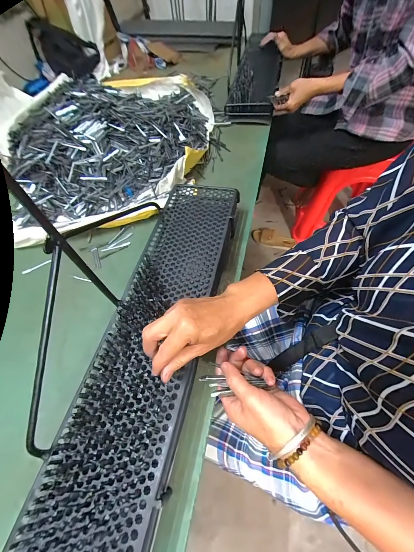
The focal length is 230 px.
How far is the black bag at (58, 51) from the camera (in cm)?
99.6
